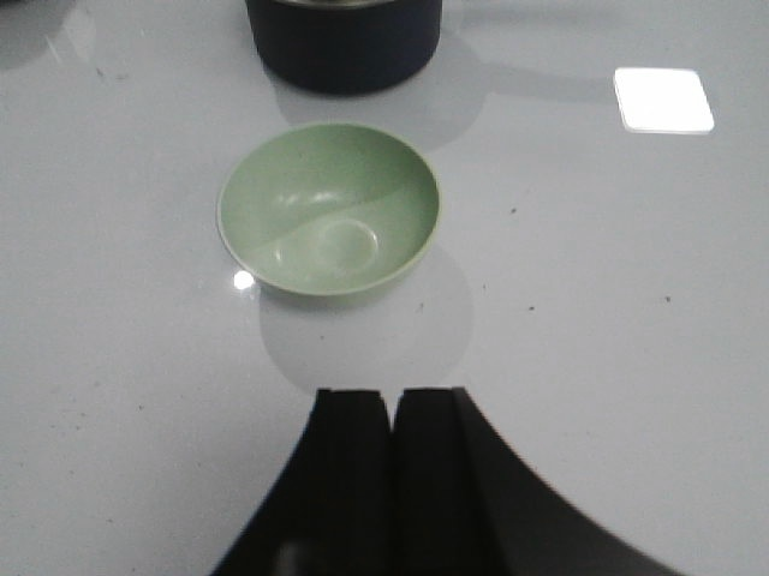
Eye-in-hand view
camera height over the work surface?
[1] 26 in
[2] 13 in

[2] 13 in

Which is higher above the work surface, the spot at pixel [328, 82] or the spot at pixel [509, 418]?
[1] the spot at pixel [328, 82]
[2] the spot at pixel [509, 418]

[1] the spot at pixel [328, 82]

